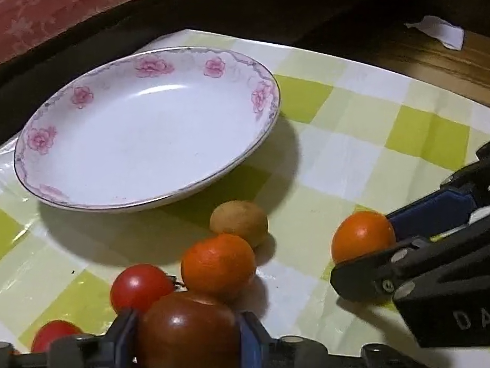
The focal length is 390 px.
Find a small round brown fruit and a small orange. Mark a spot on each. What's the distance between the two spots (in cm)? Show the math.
Small round brown fruit: pixel (238, 217), depth ≈ 18.9 cm
Small orange: pixel (218, 267), depth ≈ 16.7 cm
Difference across the image ≈ 2.5 cm
Depth difference = 18.9 − 16.7 = 2.2 cm
Straight-line distance = √(difference across the image² + depth difference²) = √(2.5² + 2.2²) = 3.3 cm
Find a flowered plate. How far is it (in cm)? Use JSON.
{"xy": [145, 129], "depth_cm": 28.1}
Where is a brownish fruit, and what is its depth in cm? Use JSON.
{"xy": [189, 334], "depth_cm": 12.7}
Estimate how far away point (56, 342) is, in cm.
10.1
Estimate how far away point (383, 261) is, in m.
0.134
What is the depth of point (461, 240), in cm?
9.3
